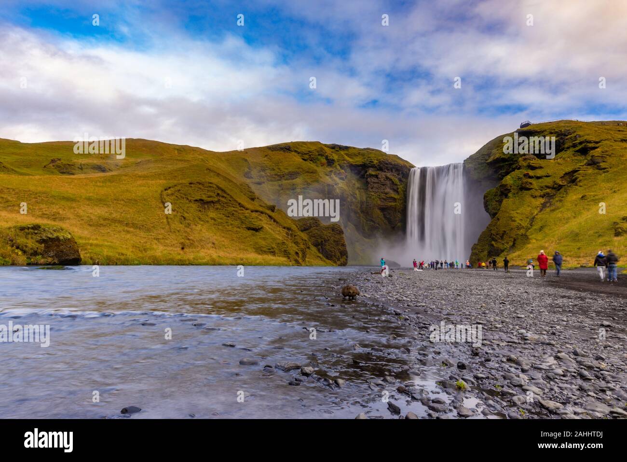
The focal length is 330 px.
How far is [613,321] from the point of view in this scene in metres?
12.1

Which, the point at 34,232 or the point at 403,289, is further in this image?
the point at 34,232

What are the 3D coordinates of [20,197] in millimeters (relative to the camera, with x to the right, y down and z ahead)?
(-57068, -6576, 64312)

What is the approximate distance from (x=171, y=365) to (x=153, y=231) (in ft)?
234

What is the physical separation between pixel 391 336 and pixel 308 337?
8.28 ft

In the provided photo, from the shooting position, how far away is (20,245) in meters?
41.2

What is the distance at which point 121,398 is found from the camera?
17.7 ft

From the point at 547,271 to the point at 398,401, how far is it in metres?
57.0

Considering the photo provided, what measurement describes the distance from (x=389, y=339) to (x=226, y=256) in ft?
228

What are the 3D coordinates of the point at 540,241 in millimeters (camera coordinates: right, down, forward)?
(47635, 2227, 69312)

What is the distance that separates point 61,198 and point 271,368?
82.1 metres

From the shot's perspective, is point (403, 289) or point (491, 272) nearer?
point (403, 289)

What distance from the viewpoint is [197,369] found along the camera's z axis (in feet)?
22.9

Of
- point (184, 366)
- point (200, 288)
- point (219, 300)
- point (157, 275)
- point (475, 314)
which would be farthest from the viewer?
point (157, 275)

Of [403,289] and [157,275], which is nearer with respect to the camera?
[403,289]

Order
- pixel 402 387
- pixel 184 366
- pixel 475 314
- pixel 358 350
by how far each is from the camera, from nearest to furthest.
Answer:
1. pixel 402 387
2. pixel 184 366
3. pixel 358 350
4. pixel 475 314

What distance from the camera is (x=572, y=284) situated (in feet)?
91.5

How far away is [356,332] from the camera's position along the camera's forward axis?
1059 cm

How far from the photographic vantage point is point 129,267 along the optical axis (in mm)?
50438

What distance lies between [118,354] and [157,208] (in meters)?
79.2

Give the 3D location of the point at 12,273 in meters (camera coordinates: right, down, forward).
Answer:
(-27.78, 3.92, 30.50)

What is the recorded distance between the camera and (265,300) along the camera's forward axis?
18.5 metres

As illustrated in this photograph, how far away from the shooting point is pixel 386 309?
15125mm
